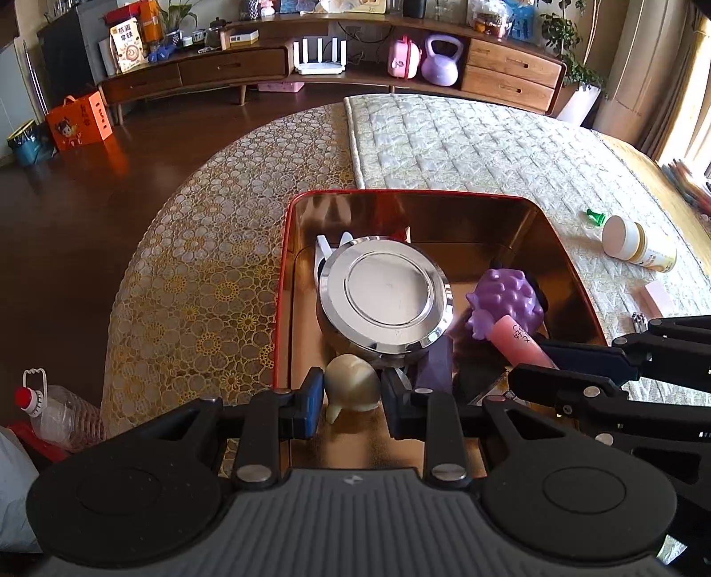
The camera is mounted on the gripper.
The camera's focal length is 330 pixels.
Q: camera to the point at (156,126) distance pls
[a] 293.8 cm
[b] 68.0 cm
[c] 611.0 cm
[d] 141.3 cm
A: d
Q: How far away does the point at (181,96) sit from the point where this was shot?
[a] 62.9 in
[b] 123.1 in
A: a
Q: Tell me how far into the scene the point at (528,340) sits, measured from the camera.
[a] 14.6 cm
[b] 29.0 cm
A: a
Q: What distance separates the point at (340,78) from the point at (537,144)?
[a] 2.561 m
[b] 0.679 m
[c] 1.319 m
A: c
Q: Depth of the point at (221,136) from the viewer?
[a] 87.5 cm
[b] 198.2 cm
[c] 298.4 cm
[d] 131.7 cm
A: d
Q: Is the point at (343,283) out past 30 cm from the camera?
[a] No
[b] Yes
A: a
